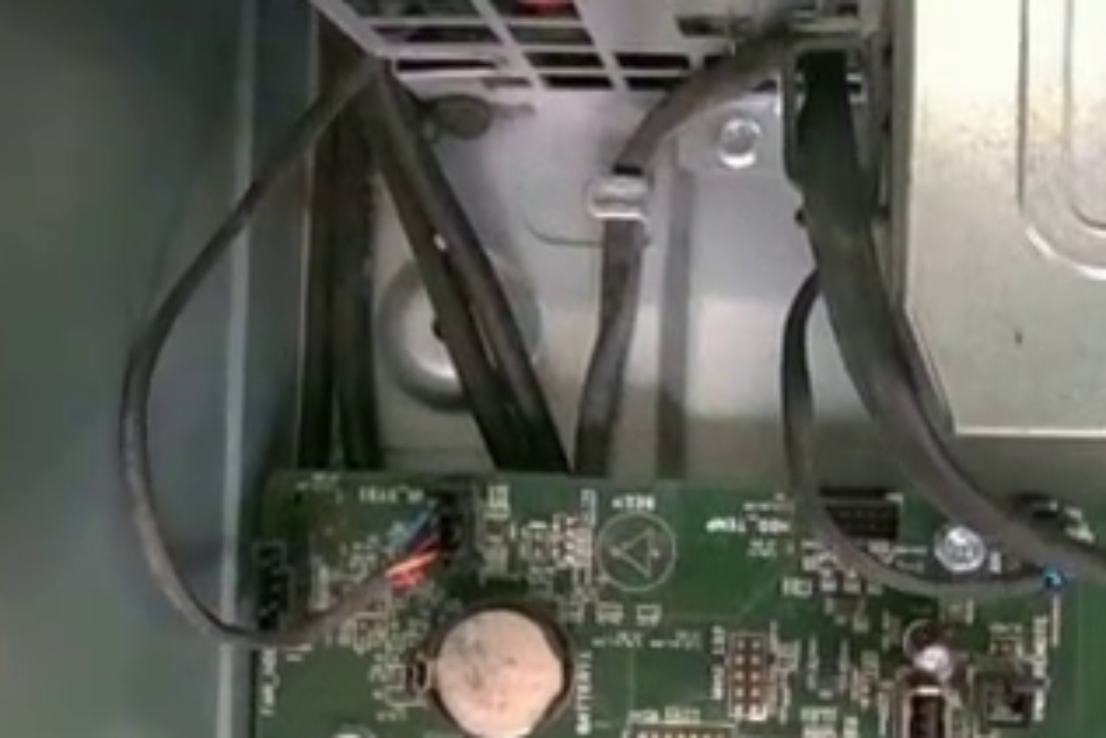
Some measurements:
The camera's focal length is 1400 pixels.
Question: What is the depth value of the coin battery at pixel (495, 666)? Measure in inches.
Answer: 8.4 inches

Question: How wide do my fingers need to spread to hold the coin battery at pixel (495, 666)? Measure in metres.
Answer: 0.021 metres

